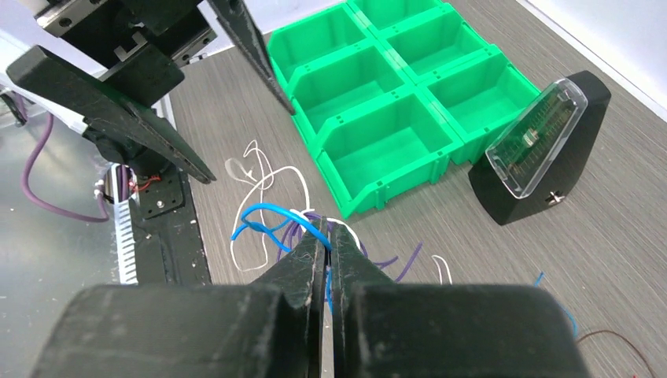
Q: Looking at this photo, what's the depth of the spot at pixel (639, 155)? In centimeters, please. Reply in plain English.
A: The spot at pixel (639, 155) sits 48.3 centimeters from the camera.
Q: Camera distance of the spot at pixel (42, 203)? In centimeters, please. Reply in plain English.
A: The spot at pixel (42, 203) sits 57.5 centimeters from the camera.
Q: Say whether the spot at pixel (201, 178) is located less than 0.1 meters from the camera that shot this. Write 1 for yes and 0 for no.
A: 0
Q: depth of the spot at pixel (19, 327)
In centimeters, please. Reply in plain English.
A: Seen from the camera, the spot at pixel (19, 327) lies at a depth of 48.0 centimeters.
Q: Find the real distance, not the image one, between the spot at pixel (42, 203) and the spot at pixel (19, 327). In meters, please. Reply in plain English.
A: The spot at pixel (42, 203) and the spot at pixel (19, 327) sit about 0.203 meters from each other.
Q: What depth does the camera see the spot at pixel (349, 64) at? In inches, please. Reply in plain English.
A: From the lens, the spot at pixel (349, 64) is about 21.9 inches away.
